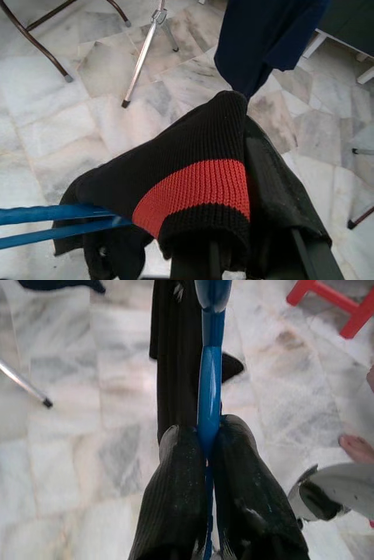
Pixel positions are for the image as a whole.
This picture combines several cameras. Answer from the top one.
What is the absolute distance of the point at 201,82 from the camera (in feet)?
3.941

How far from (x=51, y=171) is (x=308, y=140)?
115.4cm

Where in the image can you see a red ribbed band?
(196, 187)

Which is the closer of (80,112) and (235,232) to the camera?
(235,232)

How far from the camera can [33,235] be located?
200mm

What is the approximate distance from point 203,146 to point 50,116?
40.08 inches

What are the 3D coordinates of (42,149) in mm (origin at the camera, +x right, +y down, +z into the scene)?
(-529, 40, 865)

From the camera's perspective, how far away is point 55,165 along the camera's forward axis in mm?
853

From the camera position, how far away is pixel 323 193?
3.518ft

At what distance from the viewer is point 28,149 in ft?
2.801

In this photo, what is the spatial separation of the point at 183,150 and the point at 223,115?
1.8 centimetres

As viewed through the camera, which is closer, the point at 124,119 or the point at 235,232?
the point at 235,232

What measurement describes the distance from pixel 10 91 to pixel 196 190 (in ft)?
3.713

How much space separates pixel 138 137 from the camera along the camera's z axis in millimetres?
974

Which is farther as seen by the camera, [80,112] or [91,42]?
[91,42]

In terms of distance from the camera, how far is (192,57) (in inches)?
49.82

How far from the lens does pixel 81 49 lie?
110.9 centimetres

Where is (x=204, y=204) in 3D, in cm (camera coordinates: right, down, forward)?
(0.5, 1.9, 6.7)
